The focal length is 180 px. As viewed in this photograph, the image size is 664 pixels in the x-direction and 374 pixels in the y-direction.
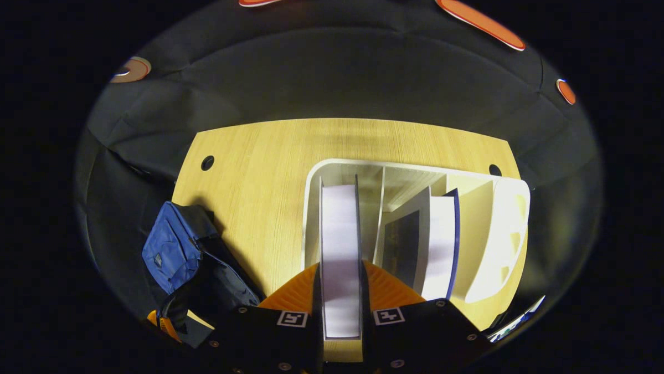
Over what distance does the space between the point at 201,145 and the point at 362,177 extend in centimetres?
55.2

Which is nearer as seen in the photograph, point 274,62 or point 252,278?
point 274,62

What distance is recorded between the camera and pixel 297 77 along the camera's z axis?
0.256 meters

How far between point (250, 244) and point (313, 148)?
0.293 meters

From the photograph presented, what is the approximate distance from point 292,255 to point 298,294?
26.7 centimetres

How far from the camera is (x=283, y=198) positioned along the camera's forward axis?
15.01 inches

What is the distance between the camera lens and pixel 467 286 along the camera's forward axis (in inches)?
7.02

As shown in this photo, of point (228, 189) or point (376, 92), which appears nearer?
point (376, 92)

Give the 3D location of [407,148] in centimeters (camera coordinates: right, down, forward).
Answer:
(18.5, -10.9, 40.2)

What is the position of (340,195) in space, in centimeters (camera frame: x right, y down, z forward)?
(0.8, 0.8, 15.4)

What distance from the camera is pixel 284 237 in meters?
0.352

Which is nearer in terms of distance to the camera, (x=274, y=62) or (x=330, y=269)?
(x=330, y=269)

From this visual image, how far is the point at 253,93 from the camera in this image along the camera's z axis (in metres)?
0.306

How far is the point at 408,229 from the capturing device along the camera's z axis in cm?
17.5

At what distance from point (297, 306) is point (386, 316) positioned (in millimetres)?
49

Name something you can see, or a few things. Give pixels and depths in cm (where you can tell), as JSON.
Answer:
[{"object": "wooden table", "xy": [266, 168], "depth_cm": 41.0}, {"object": "schoolbag", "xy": [169, 254]}, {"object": "white bookshelf", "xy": [496, 229]}]

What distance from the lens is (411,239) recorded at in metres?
0.159

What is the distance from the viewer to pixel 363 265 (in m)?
0.129
